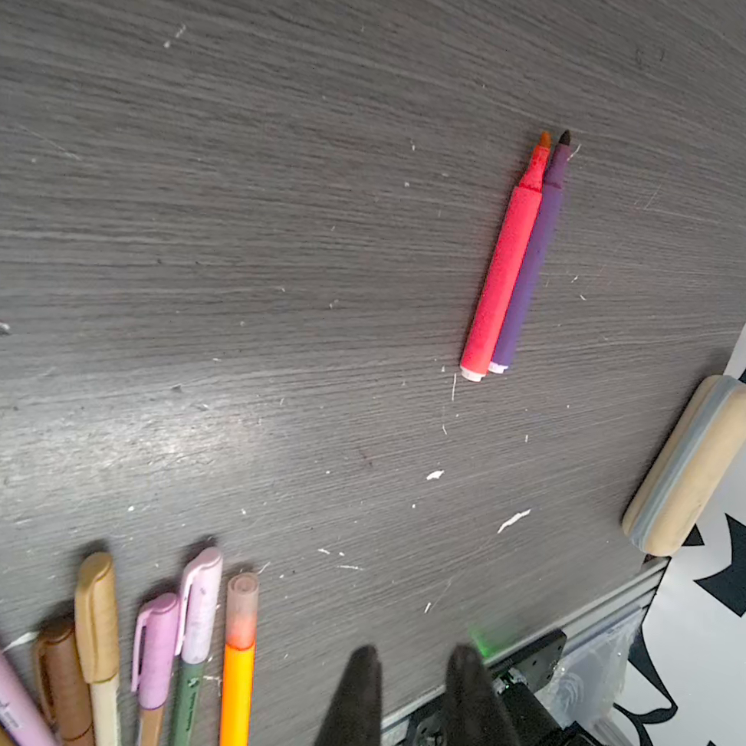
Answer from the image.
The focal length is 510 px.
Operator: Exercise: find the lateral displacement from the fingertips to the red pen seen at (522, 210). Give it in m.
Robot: About 0.060 meters to the right, I think.
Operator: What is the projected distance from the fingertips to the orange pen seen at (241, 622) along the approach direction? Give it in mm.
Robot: Roughly 121 millimeters.
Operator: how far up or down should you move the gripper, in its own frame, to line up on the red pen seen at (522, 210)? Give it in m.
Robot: For the arm to point straight at the red pen seen at (522, 210), its up/down shift in the end effector's frame is 0.045 meters up.
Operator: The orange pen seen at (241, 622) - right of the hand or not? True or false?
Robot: false
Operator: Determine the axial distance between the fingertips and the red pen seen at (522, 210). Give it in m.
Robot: The red pen seen at (522, 210): 0.209 meters.
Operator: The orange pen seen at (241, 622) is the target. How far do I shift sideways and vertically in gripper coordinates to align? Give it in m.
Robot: Go 0.083 meters to the left and 0.128 meters down.
